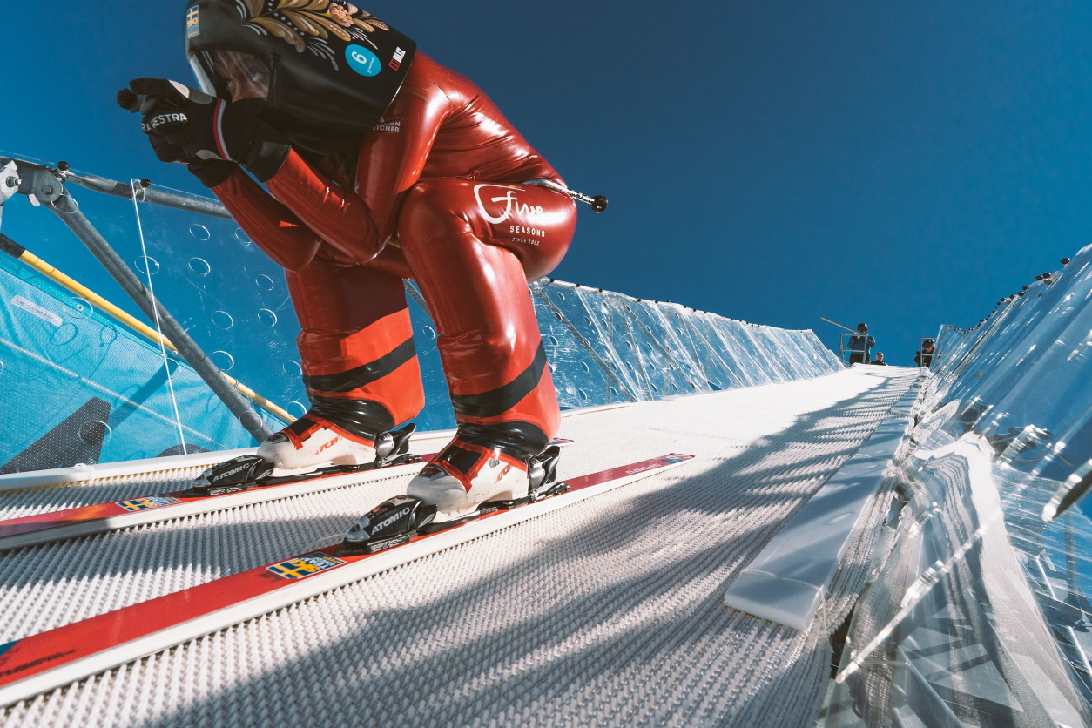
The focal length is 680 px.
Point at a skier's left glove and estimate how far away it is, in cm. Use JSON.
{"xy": [205, 129], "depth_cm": 114.6}
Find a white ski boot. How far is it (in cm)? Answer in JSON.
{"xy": [308, 455], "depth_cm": 145.3}
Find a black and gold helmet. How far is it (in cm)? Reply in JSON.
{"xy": [293, 55], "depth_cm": 122.6}
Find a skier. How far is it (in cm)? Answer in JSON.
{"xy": [372, 223], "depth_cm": 129.9}
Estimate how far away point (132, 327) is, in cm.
209.1
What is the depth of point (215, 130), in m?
1.144
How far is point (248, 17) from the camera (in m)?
1.211
